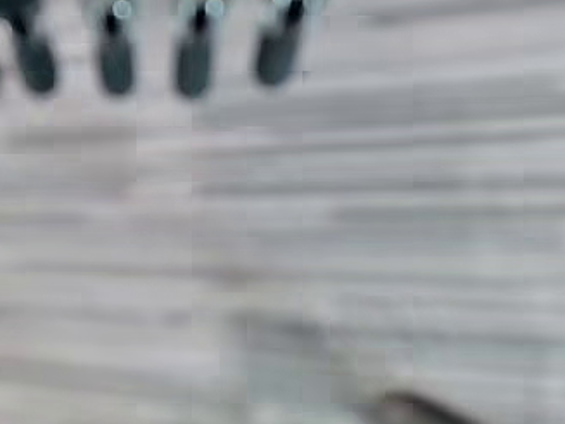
Range to the spot at (526, 168)? A rough figure will do.
Answer:
About 582 mm
Distance of the spot at (44, 63) relative to the spot at (253, 154)? A rough figure will do.
Answer:
About 480 mm
Work out whether the spot at (44, 63) or the spot at (92, 101) is the more distant one.
Answer:
The spot at (92, 101)
Depth of the spot at (253, 154) from the viewer? A rough figure will do.
Answer:
About 622 mm
what is distance of the spot at (429, 205) to the camera
A rough figure will do.
Answer:
About 588 mm
How far is the spot at (242, 357) from me, looking through this camera? A rough figure will do.
Answer:
About 586 mm
